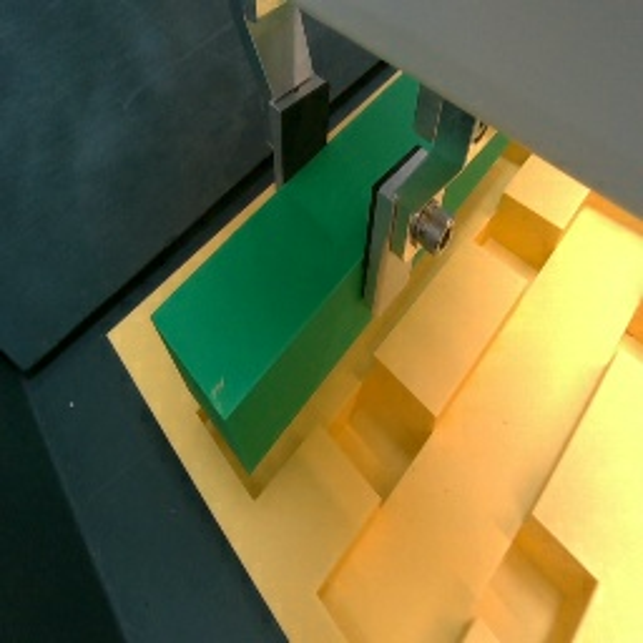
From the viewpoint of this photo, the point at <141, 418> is 22.8cm away.
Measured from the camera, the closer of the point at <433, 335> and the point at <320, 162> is the point at <320, 162>.
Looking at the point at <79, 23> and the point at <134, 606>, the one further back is the point at <79, 23>.
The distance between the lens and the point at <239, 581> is 18.3cm.
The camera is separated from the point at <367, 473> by 17.3cm.
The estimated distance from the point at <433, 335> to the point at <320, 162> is 7.4cm.
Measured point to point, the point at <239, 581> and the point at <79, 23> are 27.0cm apart.
